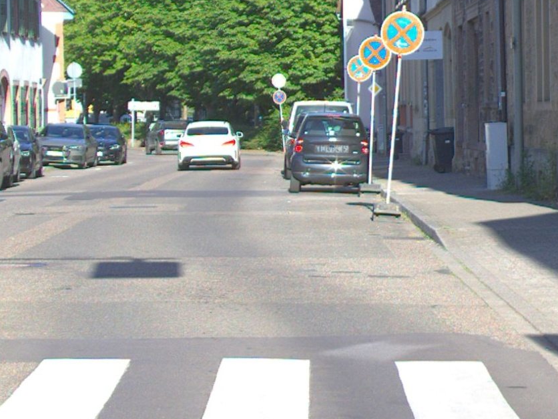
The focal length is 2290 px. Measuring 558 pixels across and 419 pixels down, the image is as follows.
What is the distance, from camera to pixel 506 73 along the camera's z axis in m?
45.9

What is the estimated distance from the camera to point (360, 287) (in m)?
19.6

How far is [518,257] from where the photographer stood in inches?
900

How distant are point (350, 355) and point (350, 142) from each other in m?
29.9

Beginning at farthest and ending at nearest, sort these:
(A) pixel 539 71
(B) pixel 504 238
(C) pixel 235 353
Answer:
1. (A) pixel 539 71
2. (B) pixel 504 238
3. (C) pixel 235 353

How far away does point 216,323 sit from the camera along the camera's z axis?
53.1ft

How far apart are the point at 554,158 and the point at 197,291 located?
18.7 meters

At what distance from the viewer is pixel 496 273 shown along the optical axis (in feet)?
68.1

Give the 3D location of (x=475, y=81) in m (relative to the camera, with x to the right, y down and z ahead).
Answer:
(4.61, -2.99, 53.52)

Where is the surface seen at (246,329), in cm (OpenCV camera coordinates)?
(-22, 82, 1570)

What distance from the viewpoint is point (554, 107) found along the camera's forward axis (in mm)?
37377

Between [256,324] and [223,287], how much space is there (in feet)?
11.4

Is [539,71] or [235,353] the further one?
[539,71]

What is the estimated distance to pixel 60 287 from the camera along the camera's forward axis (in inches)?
771

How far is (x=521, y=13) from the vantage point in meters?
41.6

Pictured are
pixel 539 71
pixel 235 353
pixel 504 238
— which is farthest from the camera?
pixel 539 71

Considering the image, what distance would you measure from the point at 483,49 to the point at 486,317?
34.4 m

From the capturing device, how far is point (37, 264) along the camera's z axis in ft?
73.4

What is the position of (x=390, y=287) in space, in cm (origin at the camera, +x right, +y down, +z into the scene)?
(95, 66, 1951)

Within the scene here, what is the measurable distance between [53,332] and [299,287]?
4362 millimetres

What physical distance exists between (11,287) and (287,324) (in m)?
4.25
